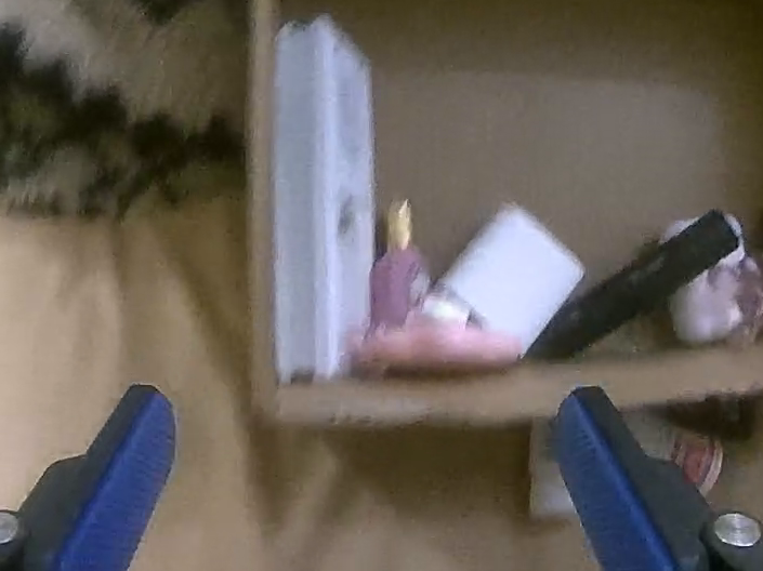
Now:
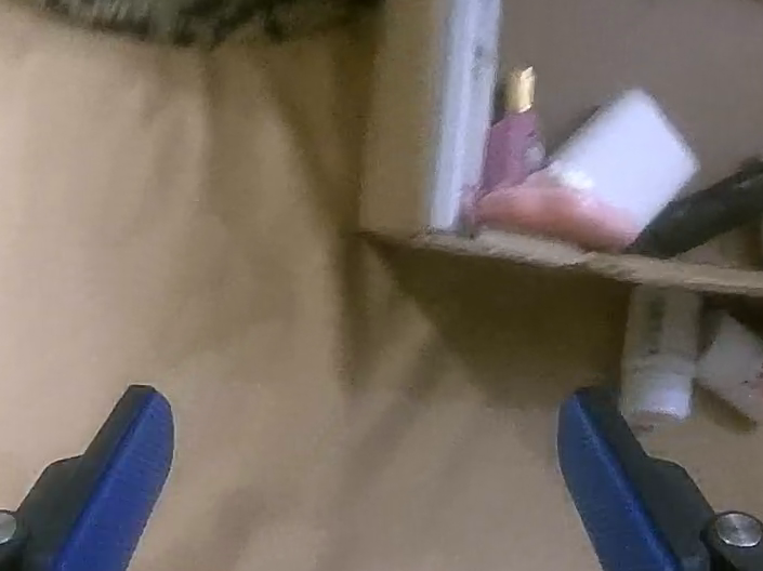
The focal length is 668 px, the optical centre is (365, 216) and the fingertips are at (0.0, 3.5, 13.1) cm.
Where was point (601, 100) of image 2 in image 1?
[480, 220]
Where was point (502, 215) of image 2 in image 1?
[381, 359]
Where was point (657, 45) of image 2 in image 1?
[540, 150]
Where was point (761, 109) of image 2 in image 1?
[659, 189]
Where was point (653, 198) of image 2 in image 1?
[539, 310]
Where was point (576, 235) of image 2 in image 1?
[457, 366]
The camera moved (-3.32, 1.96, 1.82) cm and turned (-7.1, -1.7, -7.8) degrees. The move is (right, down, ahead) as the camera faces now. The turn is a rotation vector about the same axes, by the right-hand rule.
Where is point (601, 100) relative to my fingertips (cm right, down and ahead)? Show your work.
In image 1: (480, 220)
Lens distortion: too large to triangulate
Depth ≈ 24.1 cm
Right of the camera ≈ 9.0 cm
Down from the camera ≈ -4.5 cm
From the fingertips = (right, down, depth) − fingertips = (9.0, -4.5, 24.1) − (0.0, 3.5, 13.1) = (9.0, -8.0, 11.0) cm
Would the fingertips close on that exact spot? no
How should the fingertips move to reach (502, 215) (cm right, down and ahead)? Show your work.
In image 1: (381, 359)
Lens distortion: small
With the camera's turn undone = (381, 359) rotated by (7.1, 1.7, 7.8) degrees = (387, 277)
Shift in x = 387 − 502 = -115 px
Pixels from centre = 387 − 365 = 22 px
Depth = (focal length × move right − pixels from centre × move ahead) / shift = (668 × (-3.32) − 22 × 1.82) / (-115) = (-2217.76 − 40.04) / (-115) = -2257.8 / (-115) = 19.6 cm
Right of the camera = (x − centre x) × depth / focal length = (502 − 365) × 19.6 / 668 = 4.0 cm
Down from the camera = (y − centre y) × depth / focal length = (215 − 216) × 19.6 / 668 = 0.0 cm
From the fingertips = (right, down, depth) − fingertips = (4.0, 0.0, 19.6) − (0.0, 3.5, 13.1) = (4.0, -3.5, 6.5) cm
Would the fingertips close on that exact spot? no
